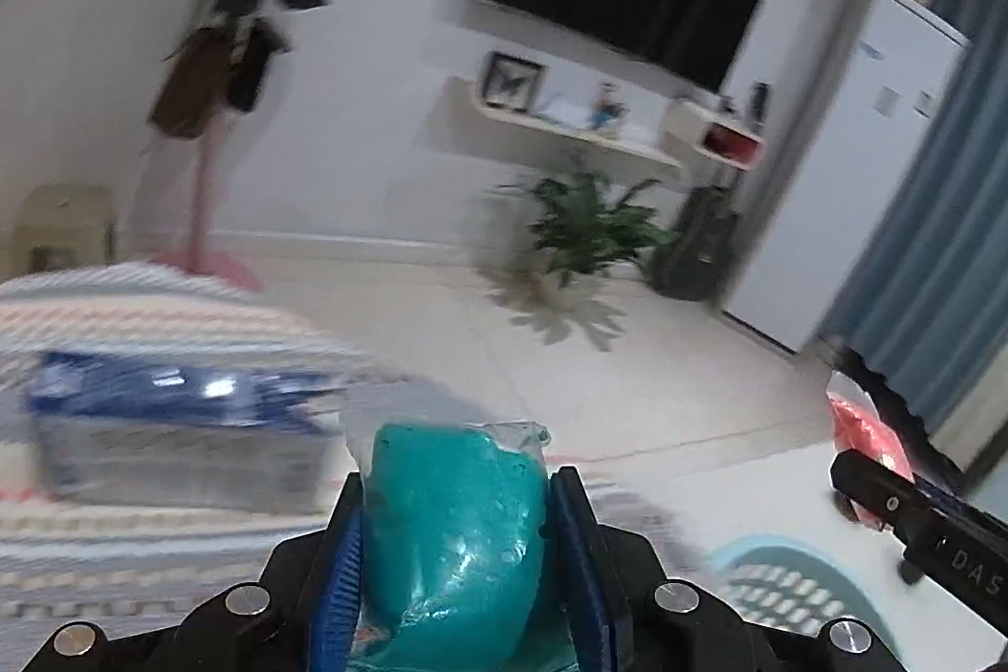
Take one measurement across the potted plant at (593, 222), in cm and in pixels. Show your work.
Physical size ≈ 35.5 cm
Opposite edges: (577, 167), (608, 269)
Size in pixels = sqrt((608 - 577)^2 + (269 - 167)^2) = 107 px
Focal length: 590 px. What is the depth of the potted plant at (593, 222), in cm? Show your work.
Depth = focal length * physical size / size in pixels = 590 * 35.5 / 107 = 195.7 cm
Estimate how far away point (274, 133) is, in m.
1.553
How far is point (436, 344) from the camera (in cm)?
169.0
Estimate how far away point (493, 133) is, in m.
1.824
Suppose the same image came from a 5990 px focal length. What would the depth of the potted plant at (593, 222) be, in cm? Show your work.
Depth = focal length * physical size / size in pixels = 5990 * 35.5 / 107 = 1987.3 cm
